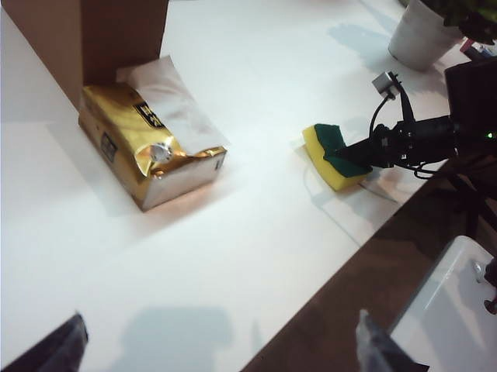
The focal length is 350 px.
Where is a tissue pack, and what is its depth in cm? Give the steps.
Pixel: (144, 154)
Edges: (80, 111), (196, 187)
Span in the image = √((196 − 80)² + (187 − 111)²) = 139 px
Physical span ≈ 14.9 cm
Distance from the camera = focal length × physical span / span in the image = 350 × 14.9 / 139 = 37.5 cm
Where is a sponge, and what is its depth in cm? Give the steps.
Pixel: (340, 173)
Edges: (310, 126), (355, 183)
Span in the image = √((355 − 310)² + (183 − 126)²) = 73 px
Physical span ≈ 10.6 cm
Distance from the camera = focal length × physical span / span in the image = 350 × 10.6 / 73 = 50.8 cm
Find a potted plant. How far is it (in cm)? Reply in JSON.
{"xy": [432, 25], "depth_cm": 78.1}
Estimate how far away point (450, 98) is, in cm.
44.1
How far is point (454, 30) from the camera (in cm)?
77.3
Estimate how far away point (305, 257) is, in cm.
40.8
